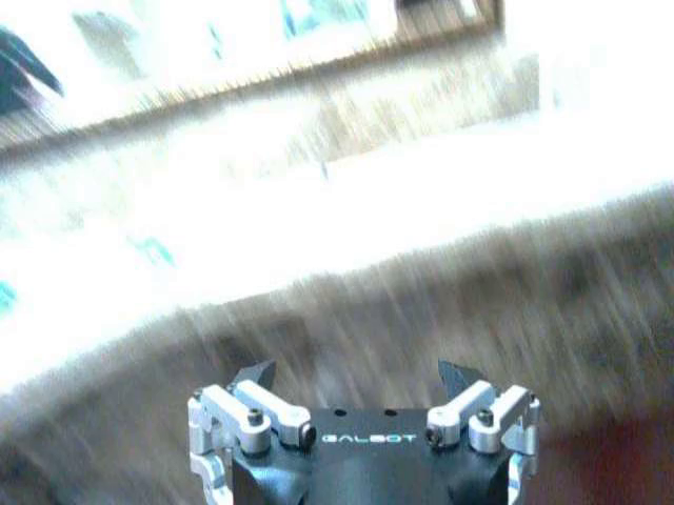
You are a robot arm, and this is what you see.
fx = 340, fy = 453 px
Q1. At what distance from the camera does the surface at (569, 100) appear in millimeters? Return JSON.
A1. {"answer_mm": 609}

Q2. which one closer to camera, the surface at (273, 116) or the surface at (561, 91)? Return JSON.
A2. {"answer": "surface at (561, 91)"}

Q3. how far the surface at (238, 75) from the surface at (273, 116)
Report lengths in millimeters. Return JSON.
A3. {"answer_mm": 91}

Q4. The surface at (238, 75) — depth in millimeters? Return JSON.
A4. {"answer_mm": 699}

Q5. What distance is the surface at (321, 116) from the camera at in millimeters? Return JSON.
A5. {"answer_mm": 728}

